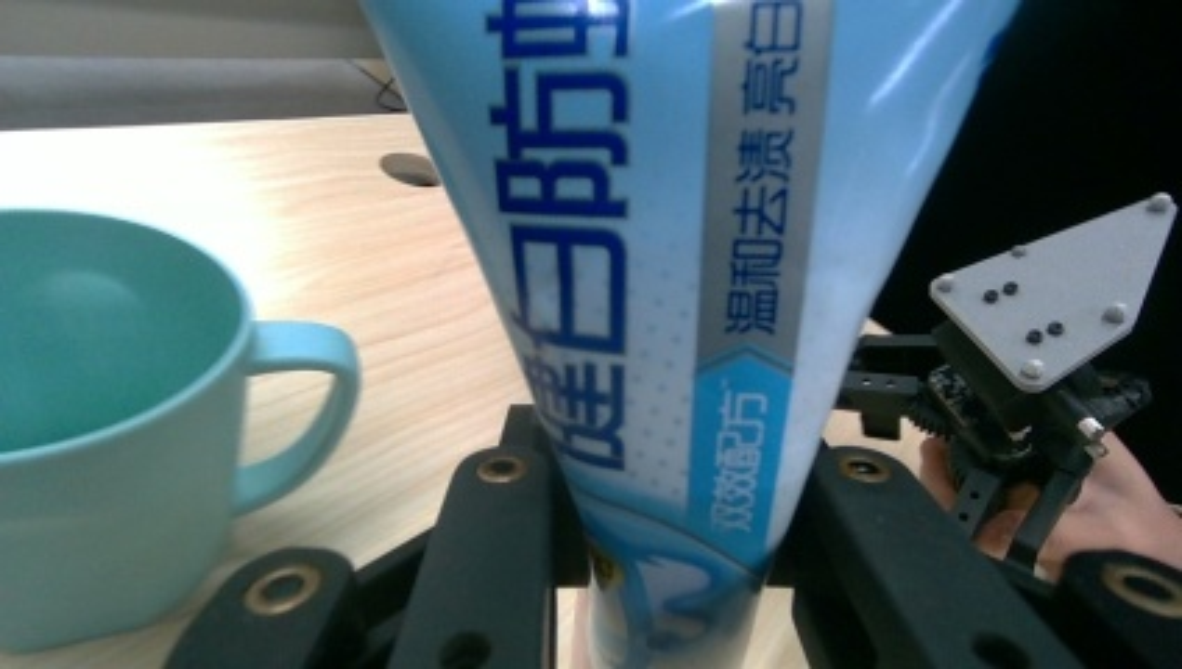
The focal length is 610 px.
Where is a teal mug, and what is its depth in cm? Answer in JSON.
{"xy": [137, 344], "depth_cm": 18.9}
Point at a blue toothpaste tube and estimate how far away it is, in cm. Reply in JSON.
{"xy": [687, 146], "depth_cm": 4.7}
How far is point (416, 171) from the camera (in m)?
0.448
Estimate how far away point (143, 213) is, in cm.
31.8
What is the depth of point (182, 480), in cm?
14.8
